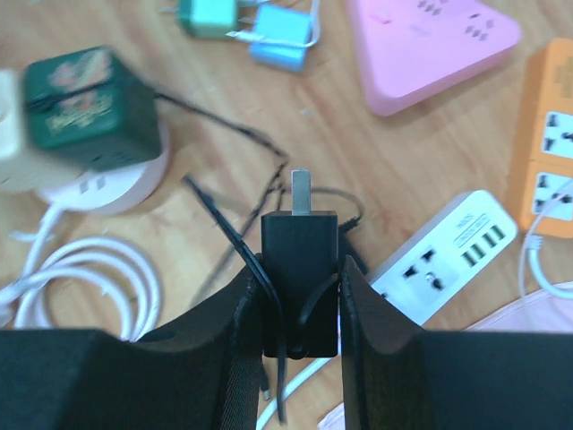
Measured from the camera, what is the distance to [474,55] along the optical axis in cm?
28.2

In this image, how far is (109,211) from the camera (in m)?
0.308

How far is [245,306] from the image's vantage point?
0.095 metres

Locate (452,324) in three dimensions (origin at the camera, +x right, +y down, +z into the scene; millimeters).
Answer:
(140, 93, 313)

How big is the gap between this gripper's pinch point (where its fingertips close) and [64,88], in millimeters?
182

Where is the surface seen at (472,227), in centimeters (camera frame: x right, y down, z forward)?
(14.4, 0.9, 28.5)

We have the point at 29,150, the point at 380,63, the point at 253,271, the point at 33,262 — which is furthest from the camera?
the point at 33,262

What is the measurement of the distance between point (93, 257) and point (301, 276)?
250mm

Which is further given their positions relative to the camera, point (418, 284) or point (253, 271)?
point (418, 284)

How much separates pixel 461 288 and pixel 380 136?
146 mm

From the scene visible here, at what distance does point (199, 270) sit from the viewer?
1.055 feet

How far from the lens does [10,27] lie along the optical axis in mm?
333

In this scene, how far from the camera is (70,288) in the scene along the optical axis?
324mm

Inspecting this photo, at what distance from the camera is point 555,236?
28.4 cm

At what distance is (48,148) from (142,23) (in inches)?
6.20

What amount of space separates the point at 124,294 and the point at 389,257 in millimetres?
217

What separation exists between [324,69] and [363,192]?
0.358 feet

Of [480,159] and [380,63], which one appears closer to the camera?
[380,63]

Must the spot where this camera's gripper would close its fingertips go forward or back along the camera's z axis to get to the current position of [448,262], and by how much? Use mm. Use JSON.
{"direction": "forward", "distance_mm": 136}

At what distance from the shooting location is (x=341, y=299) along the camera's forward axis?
108mm

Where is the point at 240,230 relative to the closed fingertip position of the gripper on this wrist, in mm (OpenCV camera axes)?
(-44, -6, 173)

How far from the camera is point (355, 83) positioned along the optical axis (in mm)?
322

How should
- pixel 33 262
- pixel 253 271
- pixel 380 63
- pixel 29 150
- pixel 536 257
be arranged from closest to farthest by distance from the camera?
pixel 253 271 → pixel 29 150 → pixel 380 63 → pixel 536 257 → pixel 33 262

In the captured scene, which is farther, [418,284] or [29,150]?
[418,284]

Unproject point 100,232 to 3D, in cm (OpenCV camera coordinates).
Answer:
(-14.9, 1.4, 32.5)

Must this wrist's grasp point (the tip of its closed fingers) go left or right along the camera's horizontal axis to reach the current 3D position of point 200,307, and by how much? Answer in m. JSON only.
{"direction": "left", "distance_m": 0.028}

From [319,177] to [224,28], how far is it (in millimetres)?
139
